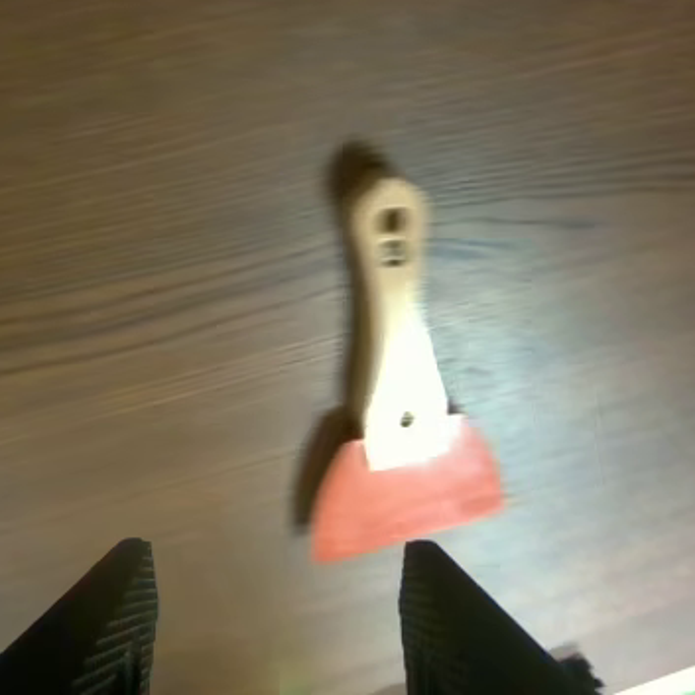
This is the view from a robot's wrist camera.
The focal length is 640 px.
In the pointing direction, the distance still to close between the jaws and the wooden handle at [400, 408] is 16.0 centimeters.
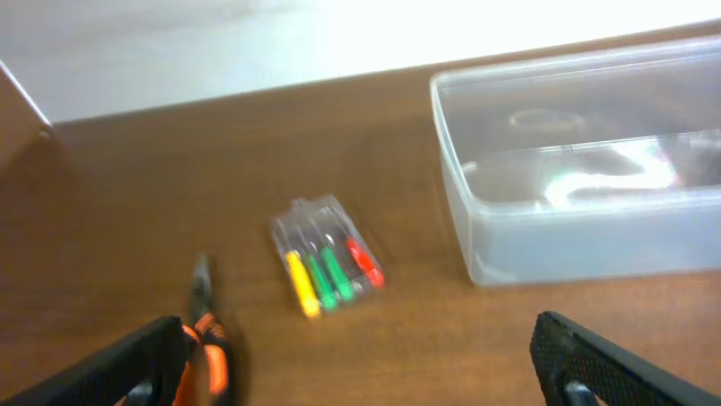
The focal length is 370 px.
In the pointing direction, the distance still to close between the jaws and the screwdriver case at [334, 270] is 18.8 centimeters.
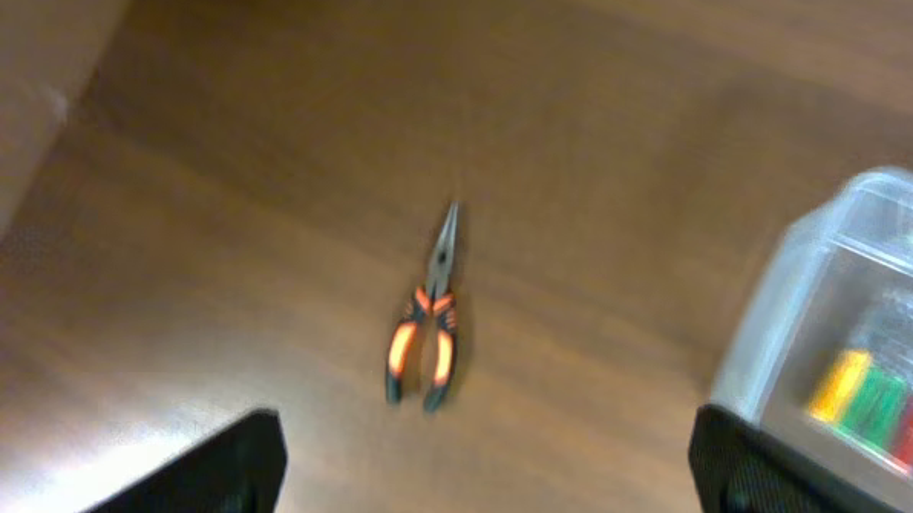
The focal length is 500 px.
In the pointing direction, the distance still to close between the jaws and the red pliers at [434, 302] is 27.2 centimeters.
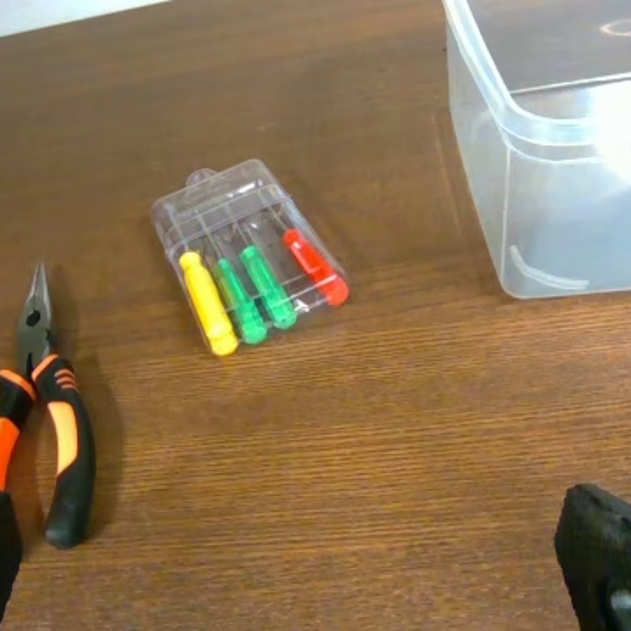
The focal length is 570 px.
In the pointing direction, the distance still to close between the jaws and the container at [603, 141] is 11.6 centimeters.
